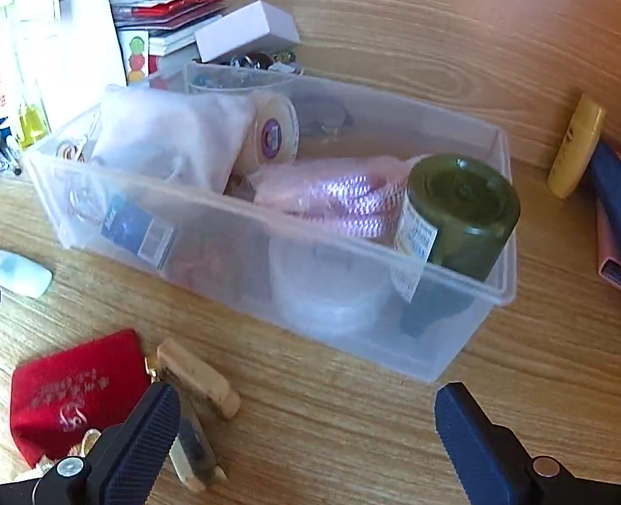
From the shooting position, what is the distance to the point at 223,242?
160mm

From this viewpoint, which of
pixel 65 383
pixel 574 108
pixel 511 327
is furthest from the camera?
pixel 574 108

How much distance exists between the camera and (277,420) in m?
0.156

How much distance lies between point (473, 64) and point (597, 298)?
233 mm

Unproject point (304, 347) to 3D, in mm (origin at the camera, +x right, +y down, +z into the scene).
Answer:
(-3, 46, 184)

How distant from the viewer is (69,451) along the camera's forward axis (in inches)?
4.91

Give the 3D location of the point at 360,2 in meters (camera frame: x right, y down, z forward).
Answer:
(0.047, -0.237, 0.303)

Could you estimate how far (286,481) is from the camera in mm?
135

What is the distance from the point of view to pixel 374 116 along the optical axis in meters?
0.254

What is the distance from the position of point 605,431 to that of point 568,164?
236mm

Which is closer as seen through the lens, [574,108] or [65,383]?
[65,383]

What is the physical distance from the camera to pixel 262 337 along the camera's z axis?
188 mm

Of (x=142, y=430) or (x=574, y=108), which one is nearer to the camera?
(x=142, y=430)

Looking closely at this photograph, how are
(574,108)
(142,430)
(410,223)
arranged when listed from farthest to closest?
(574,108) > (410,223) > (142,430)

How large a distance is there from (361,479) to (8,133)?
505 millimetres

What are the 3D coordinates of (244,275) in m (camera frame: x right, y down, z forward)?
(-0.030, 0.010, 0.170)

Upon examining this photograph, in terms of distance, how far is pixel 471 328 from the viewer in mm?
136

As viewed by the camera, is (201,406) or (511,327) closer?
(201,406)

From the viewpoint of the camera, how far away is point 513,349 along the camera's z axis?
0.187m

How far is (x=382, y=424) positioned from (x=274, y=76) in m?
0.238

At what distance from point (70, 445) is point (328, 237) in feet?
0.465

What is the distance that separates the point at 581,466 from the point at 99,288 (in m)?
0.287

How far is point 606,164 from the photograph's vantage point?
252 mm
